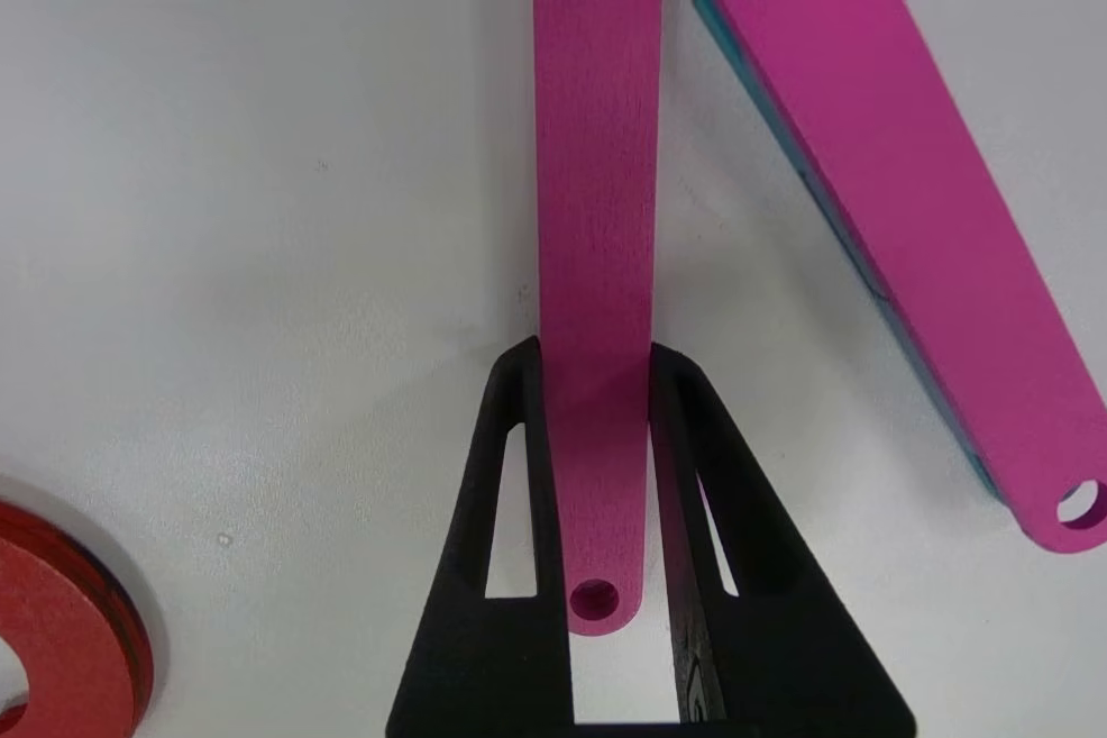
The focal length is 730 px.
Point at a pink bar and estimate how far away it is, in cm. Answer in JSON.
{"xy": [598, 37], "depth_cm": 9.3}
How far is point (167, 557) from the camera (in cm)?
13.9
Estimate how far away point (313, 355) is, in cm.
12.5
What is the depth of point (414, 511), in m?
0.136
